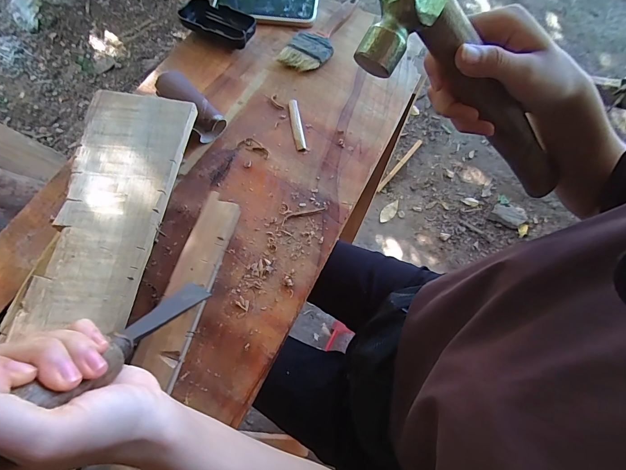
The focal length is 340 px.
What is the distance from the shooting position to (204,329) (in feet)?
1.072

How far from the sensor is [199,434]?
21.6 cm

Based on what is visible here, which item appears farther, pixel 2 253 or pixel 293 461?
pixel 2 253

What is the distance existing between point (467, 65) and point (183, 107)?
0.272 metres

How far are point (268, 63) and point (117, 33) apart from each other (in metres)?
1.793

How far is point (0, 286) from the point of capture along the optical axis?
0.328m

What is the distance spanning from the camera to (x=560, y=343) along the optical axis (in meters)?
0.223

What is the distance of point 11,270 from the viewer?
0.335 m

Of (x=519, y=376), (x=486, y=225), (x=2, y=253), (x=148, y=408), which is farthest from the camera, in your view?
(x=486, y=225)

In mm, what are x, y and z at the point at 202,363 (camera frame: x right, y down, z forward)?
(-104, 120, 313)

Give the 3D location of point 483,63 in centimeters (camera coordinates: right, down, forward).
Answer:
(11.4, -11.6, 23.6)

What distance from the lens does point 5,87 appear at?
1.632 m

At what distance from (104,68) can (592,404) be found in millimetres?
2107

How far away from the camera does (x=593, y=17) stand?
1.543 metres

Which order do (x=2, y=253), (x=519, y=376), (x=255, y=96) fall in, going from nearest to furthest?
(x=519, y=376)
(x=2, y=253)
(x=255, y=96)

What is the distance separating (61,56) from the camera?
168.2 centimetres

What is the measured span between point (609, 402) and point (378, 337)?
0.284 m

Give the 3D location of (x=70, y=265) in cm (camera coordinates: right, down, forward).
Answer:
(-21.3, 2.7, 28.4)

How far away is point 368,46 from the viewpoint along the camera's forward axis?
0.203 meters

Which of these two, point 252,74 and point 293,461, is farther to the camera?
point 252,74

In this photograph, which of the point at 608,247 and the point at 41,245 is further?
the point at 41,245

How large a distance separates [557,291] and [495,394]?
8.4 cm

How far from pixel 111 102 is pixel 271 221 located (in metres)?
0.211
